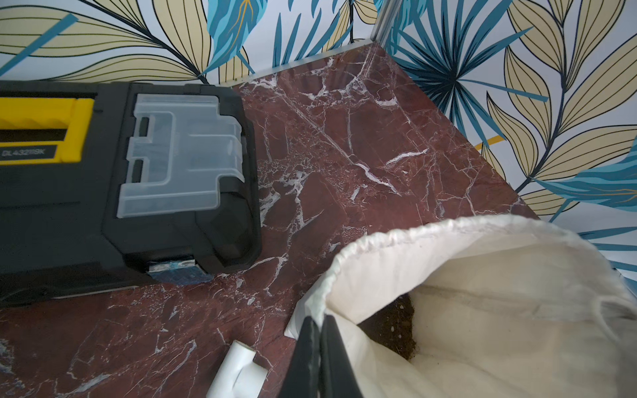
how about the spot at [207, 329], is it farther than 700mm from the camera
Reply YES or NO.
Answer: NO.
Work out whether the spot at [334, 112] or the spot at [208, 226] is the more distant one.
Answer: The spot at [334, 112].
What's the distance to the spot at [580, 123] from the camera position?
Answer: 444mm.
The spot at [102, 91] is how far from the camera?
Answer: 229mm.
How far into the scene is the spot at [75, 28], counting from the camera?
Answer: 322mm.
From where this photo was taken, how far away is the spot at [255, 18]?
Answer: 462mm.
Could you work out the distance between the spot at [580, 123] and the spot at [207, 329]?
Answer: 762mm.
